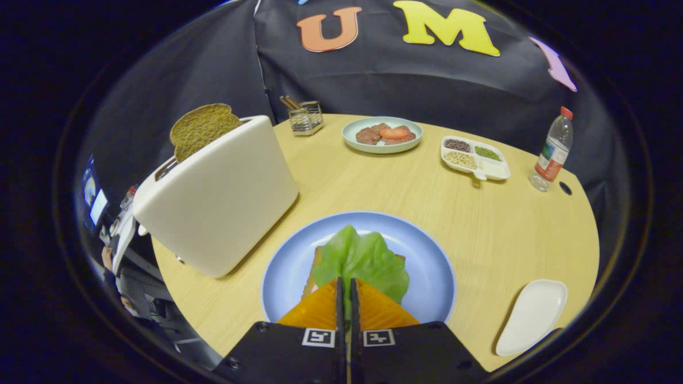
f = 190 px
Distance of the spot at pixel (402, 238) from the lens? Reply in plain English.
In camera coordinates, the spot at pixel (402, 238) has a depth of 7.7 inches.

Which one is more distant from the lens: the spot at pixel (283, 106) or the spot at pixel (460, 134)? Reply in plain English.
Comparing the spot at pixel (460, 134) and the spot at pixel (283, 106), the more distant object is the spot at pixel (283, 106).

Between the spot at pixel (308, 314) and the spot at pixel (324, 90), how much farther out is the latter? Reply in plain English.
The difference in camera distance, the spot at pixel (324, 90) minus the spot at pixel (308, 314), is 23.2 inches.

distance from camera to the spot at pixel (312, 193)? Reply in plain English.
Along the camera's viewing axis, the spot at pixel (312, 193) is 11.9 inches out.

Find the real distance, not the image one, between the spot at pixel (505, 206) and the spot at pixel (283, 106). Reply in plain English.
A string stretched from the spot at pixel (505, 206) to the spot at pixel (283, 106) would measure 38.3 inches.

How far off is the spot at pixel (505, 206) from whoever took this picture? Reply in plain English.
The distance between the camera and the spot at pixel (505, 206) comes out to 8.7 inches.

